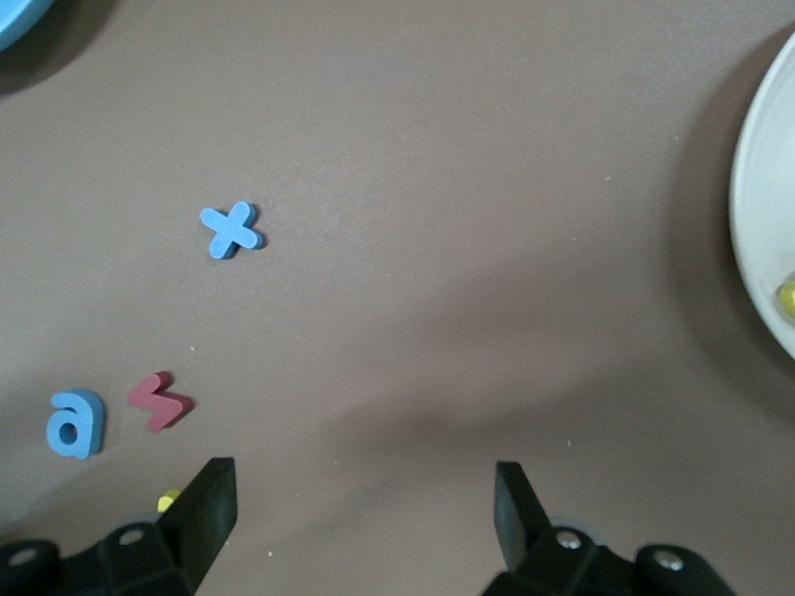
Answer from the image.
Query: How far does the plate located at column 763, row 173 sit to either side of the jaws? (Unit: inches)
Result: Best guess: 6.5 inches right.
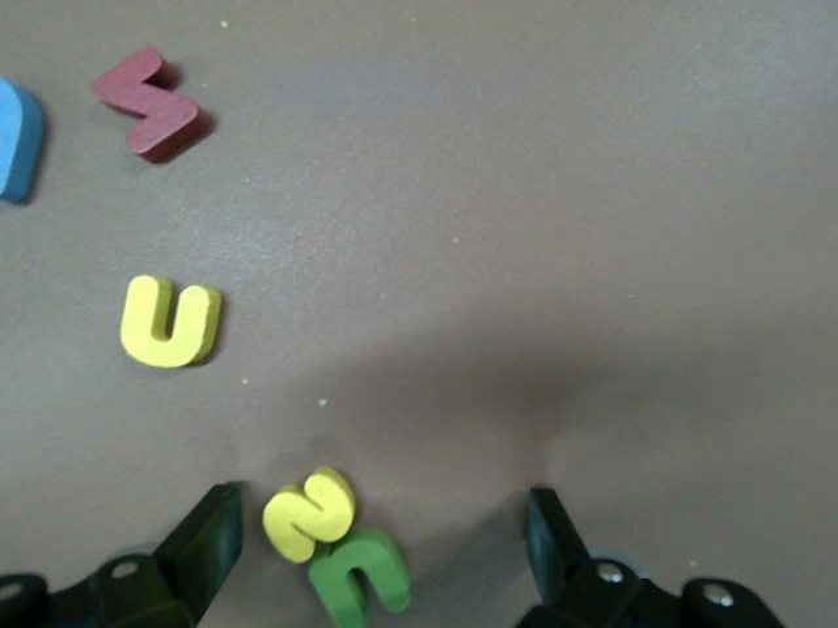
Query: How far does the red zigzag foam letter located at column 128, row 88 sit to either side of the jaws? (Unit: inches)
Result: Best guess: 2.8 inches left.
